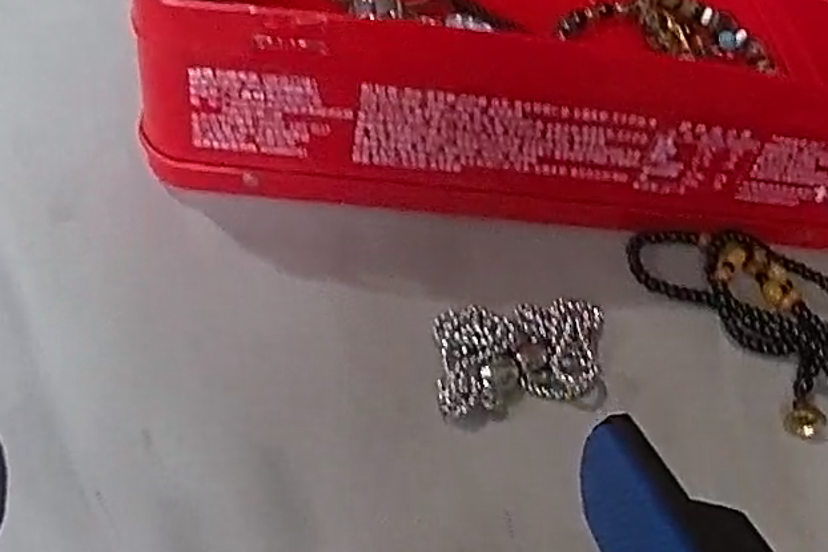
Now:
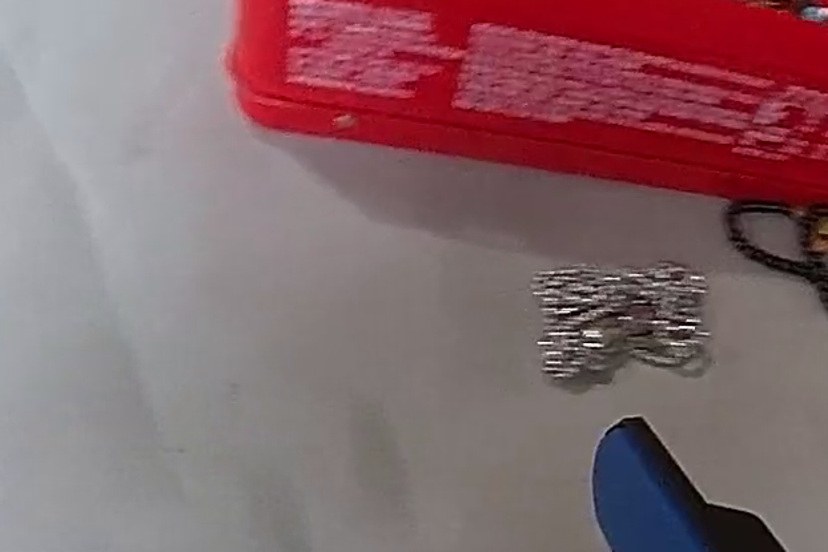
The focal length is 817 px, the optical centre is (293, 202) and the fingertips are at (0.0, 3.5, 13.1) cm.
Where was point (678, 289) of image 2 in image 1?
[573, 325]
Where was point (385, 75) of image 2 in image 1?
[280, 135]
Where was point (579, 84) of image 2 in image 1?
[468, 134]
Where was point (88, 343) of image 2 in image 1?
[18, 397]
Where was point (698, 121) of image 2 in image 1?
[590, 161]
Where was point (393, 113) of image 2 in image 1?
[293, 170]
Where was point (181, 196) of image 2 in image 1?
[100, 256]
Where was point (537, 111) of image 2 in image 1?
[430, 161]
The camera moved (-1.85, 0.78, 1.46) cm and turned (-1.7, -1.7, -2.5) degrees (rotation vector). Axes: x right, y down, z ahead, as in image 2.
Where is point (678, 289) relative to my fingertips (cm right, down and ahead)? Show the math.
Match in image 1: (573, 325)
Lens distortion: too large to triangulate
Depth by eye ≈ 19.6 cm
Right of the camera ≈ 10.1 cm
Down from the camera ≈ 2.3 cm
From the fingertips = (right, down, depth) − fingertips = (10.1, 2.3, 19.6) − (0.0, 3.5, 13.1) = (10.1, -1.2, 6.5) cm
Between the fingers? no
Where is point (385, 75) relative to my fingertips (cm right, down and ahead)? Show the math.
Match in image 1: (280, 135)
Lens distortion: small
Corrected for the turn = (280, 135) rotated by (1.7, 1.7, 2.5) degrees = (308, 111)
Disparity in x = 308 − 385 = -77 px
Pixels from centre = 308 − 293 = 15 px
Depth = (focal length × move right − pixels from centre × move ahead) / disparity = (817 × (-1.85) − 15 × 1.46) / (-77) = (-1511.45 − 21.9) / (-77) = -1533.35 / (-77) = 19.9 cm
Right of the camera = (x − centre x) × depth / focal length = (385 − 293) × 19.9 / 817 = 2.2 cm
Down from the camera = (y − centre y) × depth / focal length = (75 − 202) × 19.9 / 817 = -3.1 cm
From the fingertips = (right, down, depth) − fingertips = (2.2, -3.1, 19.9) − (0.0, 3.5, 13.1) = (2.2, -6.6, 6.8) cm
Between the fingers? no
